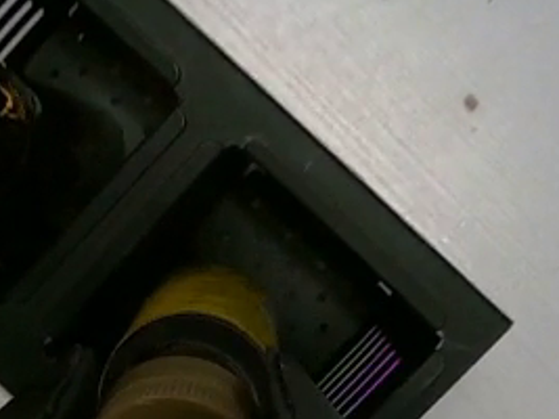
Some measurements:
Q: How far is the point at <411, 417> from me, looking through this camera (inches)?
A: 8.4 inches.
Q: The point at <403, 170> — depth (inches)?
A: 13.5 inches.
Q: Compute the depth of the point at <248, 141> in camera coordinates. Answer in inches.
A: 8.4 inches.
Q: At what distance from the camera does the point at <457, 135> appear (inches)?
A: 13.5 inches.
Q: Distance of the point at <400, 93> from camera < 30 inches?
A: Yep.
